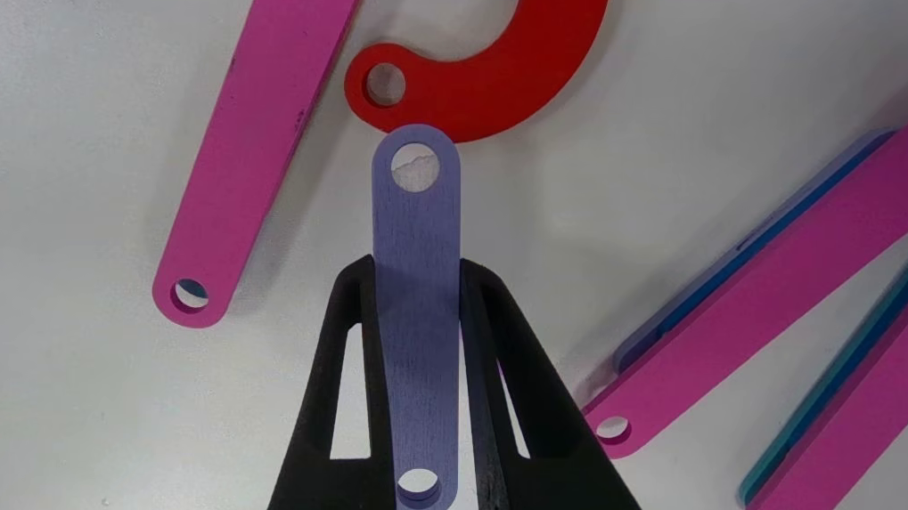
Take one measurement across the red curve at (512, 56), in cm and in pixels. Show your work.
Real size ≈ 5.8 cm
Edge pixels: (360, 119), (603, 20)
Size in the image = √((603 − 360)² + (119 − 20)²) = 262 px
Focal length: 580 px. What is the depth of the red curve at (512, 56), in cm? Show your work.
Distance from the camera = focal length × real size / size in the image = 580 × 5.8 / 262 = 12.8 cm
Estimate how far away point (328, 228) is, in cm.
15.0
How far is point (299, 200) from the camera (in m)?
0.148
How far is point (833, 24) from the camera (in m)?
0.129
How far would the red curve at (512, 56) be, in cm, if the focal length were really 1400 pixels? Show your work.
Distance from the camera = focal length × real size / size in the image = 1400 × 5.8 / 262 = 31.0 cm
